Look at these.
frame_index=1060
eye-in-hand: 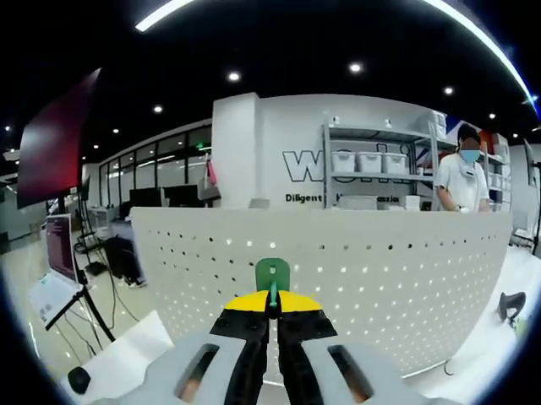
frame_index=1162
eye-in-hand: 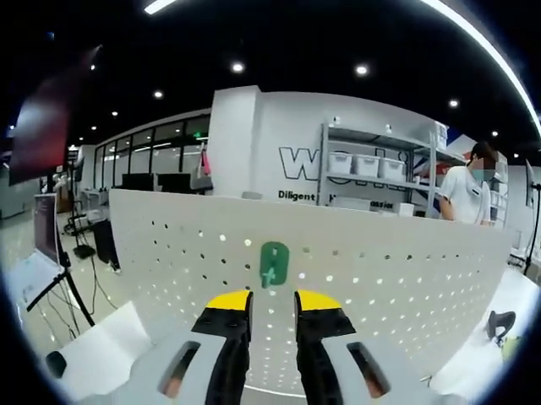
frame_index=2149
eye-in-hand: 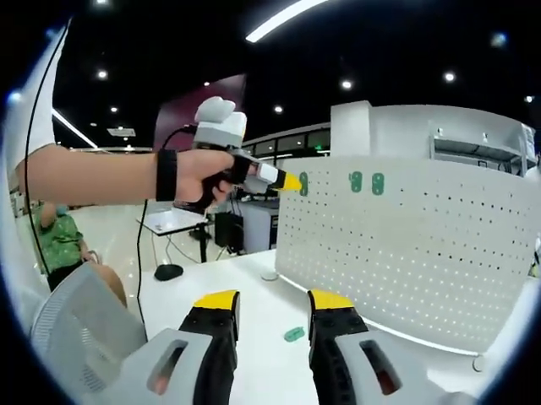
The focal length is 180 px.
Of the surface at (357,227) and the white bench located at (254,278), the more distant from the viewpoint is the white bench located at (254,278).
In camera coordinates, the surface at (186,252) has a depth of 2.380 m.
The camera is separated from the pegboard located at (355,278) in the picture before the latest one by 0.143 m.
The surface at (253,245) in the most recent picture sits 2.604 m from the camera.
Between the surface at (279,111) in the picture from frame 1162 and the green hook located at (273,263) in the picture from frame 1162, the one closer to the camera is the green hook located at (273,263) in the picture from frame 1162.
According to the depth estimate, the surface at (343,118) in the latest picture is 2.516 m from the camera.
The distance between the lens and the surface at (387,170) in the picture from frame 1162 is 1.720 m.
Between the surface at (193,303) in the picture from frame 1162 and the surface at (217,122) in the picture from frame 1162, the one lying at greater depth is the surface at (217,122) in the picture from frame 1162.
